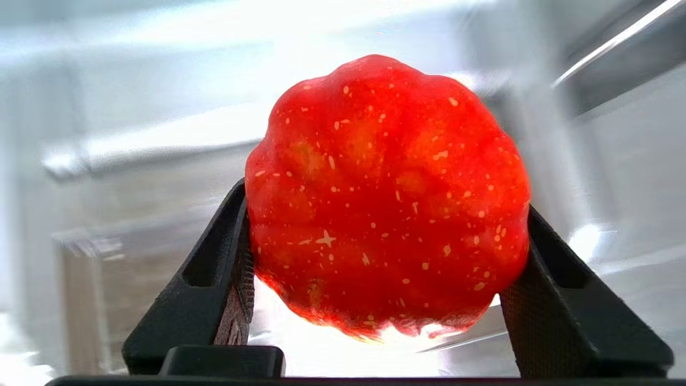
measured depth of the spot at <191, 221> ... 0.373 meters
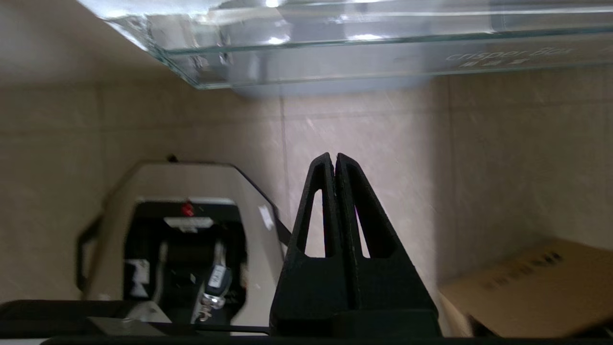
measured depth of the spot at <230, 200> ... 0.910 meters
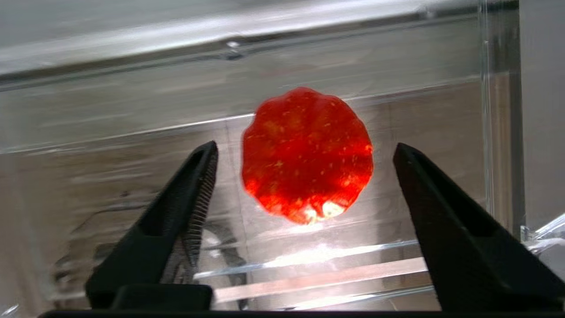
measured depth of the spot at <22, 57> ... 0.233 meters
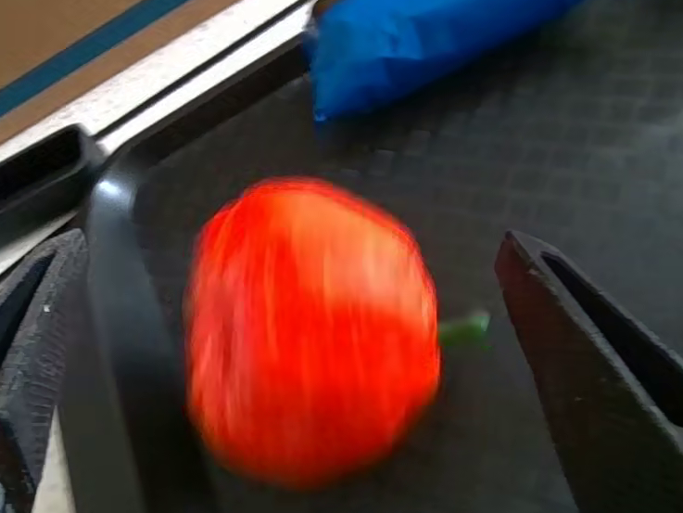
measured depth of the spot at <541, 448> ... 0.178 meters
